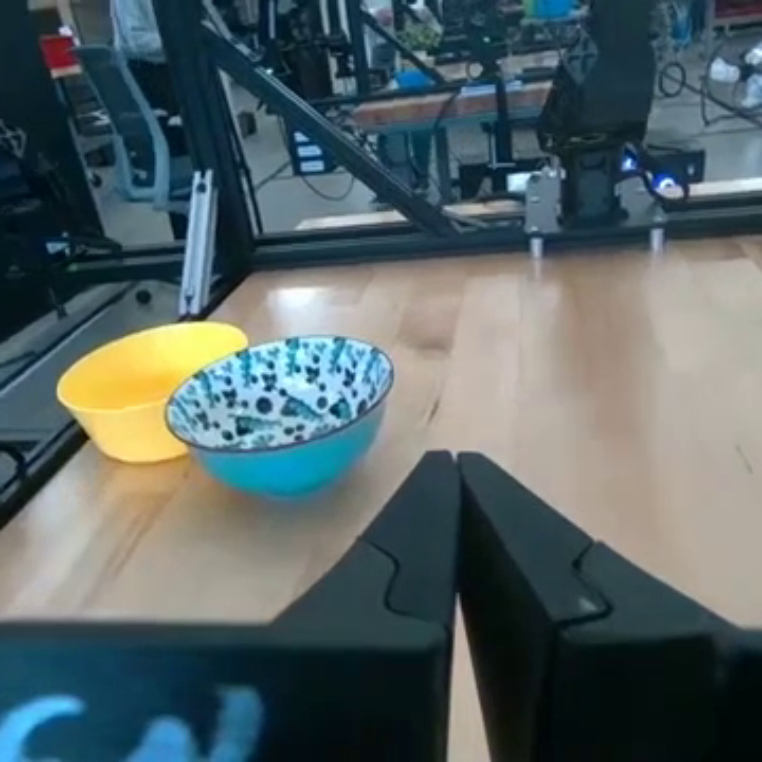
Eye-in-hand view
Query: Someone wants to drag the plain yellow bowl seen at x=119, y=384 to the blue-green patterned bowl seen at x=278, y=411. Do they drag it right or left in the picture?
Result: right
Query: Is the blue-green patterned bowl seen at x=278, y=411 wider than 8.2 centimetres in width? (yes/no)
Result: yes
